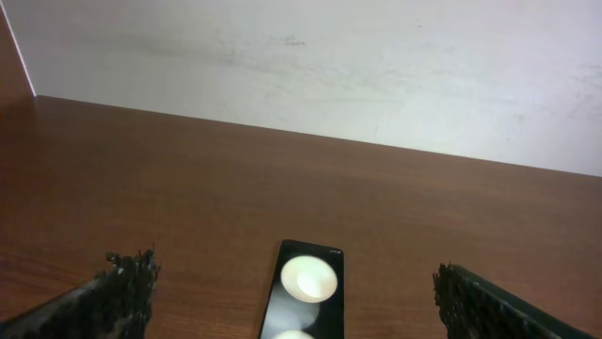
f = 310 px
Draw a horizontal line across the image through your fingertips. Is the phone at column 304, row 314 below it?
yes
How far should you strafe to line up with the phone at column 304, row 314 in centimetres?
0.3 centimeters to the right
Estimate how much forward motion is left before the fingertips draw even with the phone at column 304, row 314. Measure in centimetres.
approximately 11.5 centimeters
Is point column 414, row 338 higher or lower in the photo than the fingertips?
lower
